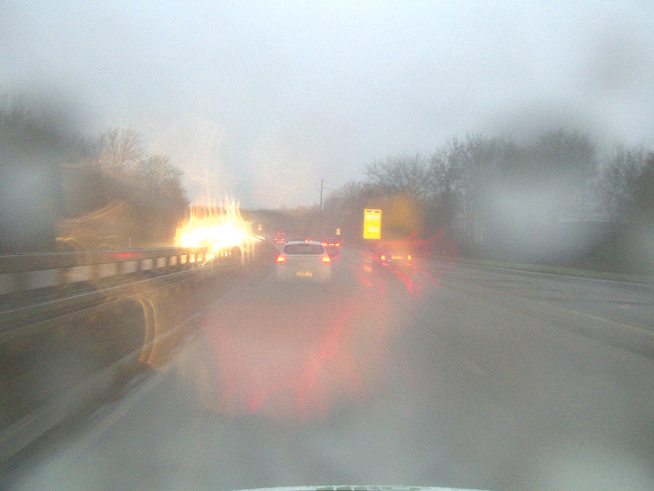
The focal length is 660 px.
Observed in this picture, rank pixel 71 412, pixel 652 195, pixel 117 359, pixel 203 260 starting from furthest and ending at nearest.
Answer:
pixel 652 195 > pixel 203 260 > pixel 117 359 > pixel 71 412

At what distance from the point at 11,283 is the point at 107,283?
4.16 metres

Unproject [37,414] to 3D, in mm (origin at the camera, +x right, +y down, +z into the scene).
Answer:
(-2423, 1349, 5562)

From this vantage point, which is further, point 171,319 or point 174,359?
point 171,319

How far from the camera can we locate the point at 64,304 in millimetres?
8121

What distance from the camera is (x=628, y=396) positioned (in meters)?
6.60

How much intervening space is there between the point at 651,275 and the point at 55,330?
1144 inches

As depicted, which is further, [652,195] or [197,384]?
[652,195]

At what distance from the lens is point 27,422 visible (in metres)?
5.33

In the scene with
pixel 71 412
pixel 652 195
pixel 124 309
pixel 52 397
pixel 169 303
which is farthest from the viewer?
pixel 652 195

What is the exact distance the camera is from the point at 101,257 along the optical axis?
33.0 ft

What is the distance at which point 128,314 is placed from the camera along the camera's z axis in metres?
11.9

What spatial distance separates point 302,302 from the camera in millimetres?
18621

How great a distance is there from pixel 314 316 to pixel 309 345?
76 cm

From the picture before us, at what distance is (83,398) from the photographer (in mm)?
6201

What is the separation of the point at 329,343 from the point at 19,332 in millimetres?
12163

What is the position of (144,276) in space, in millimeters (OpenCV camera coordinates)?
(-3648, 589, 13249)

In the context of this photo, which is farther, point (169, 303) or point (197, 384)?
point (169, 303)

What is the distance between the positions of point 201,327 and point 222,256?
45.5 feet

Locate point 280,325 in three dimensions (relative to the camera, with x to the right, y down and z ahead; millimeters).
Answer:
(-1304, 2130, 18405)

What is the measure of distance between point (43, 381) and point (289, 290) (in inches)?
468

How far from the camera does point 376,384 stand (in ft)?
23.3

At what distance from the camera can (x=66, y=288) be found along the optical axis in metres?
9.12
